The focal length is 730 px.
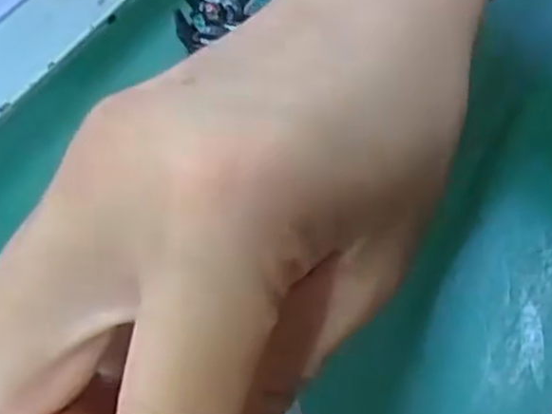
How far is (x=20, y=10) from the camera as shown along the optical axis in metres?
0.452

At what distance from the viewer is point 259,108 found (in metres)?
0.122

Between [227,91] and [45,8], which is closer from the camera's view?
[227,91]

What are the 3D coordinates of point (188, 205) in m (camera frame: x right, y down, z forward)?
(-0.012, 0.000, 0.112)

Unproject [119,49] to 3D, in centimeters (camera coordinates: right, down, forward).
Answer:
(-8.5, -8.8, 44.6)

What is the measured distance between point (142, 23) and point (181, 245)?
36.6cm

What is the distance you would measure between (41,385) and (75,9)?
35.9cm

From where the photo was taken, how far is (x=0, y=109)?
39.8 cm

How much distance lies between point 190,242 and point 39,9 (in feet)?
1.226

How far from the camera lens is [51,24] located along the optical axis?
440 millimetres

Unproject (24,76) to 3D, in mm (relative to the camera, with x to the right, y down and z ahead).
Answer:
(-124, -66, 412)

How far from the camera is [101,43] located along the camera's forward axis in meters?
0.438

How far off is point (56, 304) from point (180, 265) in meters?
0.023

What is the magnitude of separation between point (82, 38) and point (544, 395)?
0.311 m

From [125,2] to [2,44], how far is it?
0.224ft

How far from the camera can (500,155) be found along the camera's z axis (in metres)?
0.332

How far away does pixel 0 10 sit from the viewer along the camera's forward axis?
1.528 feet

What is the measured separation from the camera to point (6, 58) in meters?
0.427

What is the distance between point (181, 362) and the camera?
112 millimetres
